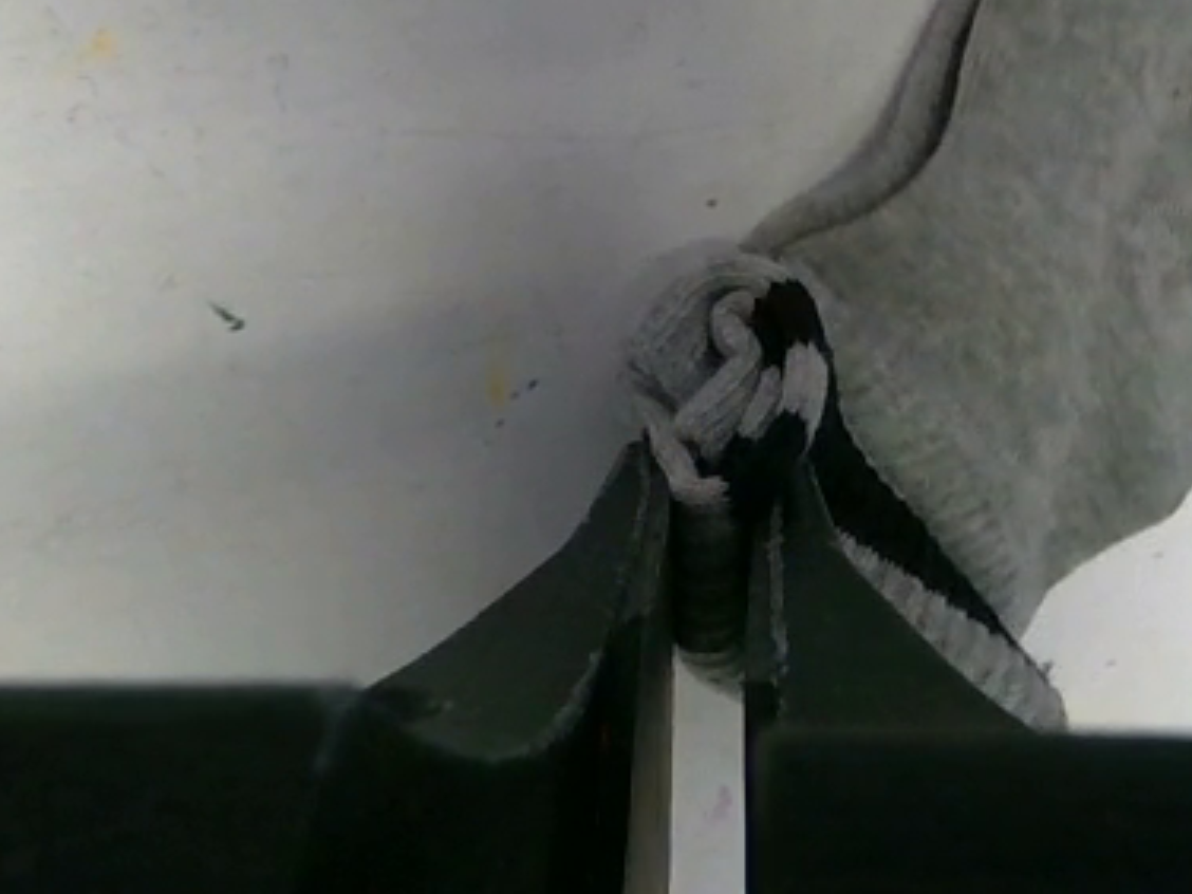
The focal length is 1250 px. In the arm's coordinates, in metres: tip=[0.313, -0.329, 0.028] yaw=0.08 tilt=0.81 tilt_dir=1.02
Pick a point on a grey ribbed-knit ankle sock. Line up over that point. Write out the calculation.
Grey ribbed-knit ankle sock: at (1082, 245)
Where the gripper would land: (665, 437)
Error right in the picture ~ 0.065 m
Error up in the picture ~ 0.021 m
Picture right, in the arm's axes = (cos(yaw), sin(yaw)) = (cos(0.08), sin(0.08)) = (0.997, 0.080)
Picture up, in the arm's axes = (-sin(yaw), cos(yaw)) = (-0.080, 0.997)
Move = error right * picture right + error up * picture up = 0.065 * (0.997, 0.080) + 0.021 * (-0.080, 0.997) = (0.063, 0.026) m
Goal = tip + move = (0.313, -0.329) + (0.063, 0.026) = (0.376, -0.303) m
Length of the move = sqrt(0.063**2 + 0.026**2) = 0.068 m
Lined up before moving (within 0.02 m)? 0.068 >= 0.02, so no
